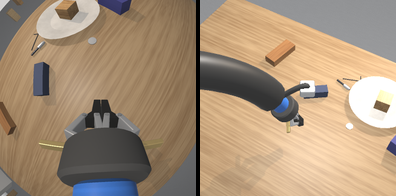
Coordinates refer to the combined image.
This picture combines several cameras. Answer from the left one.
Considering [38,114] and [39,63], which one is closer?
[39,63]

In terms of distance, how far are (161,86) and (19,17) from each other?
2.658 metres

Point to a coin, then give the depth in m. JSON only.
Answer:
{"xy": [92, 40], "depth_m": 0.220}

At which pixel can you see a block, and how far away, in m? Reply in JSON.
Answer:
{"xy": [40, 79], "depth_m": 0.197}

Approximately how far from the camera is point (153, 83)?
0.212 m

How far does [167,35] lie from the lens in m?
0.209

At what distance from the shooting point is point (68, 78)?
0.224 metres

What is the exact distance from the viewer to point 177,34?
0.676 ft

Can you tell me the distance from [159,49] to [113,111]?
8.01 inches

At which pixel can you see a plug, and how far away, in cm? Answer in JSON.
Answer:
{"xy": [38, 47], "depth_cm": 22.1}

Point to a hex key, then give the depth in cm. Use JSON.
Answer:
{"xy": [35, 40], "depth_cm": 23.0}

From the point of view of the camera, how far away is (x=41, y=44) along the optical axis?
8.70 inches

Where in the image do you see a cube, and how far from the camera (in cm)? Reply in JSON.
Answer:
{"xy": [67, 9], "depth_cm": 17.9}

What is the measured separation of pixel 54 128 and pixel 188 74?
0.395 metres

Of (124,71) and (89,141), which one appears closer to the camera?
(89,141)

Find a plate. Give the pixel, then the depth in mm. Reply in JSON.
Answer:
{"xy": [66, 27], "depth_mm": 223}

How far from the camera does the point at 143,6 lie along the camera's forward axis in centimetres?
21.4

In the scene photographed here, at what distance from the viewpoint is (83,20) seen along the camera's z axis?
21.8 centimetres

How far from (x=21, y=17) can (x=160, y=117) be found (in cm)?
268.4

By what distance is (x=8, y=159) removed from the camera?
0.779ft

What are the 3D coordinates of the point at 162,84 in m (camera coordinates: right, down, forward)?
(0.157, -0.033, 0.210)

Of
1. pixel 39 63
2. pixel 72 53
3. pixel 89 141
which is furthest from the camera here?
pixel 72 53

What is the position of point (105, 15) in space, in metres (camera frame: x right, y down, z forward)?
(0.023, -0.240, 0.221)
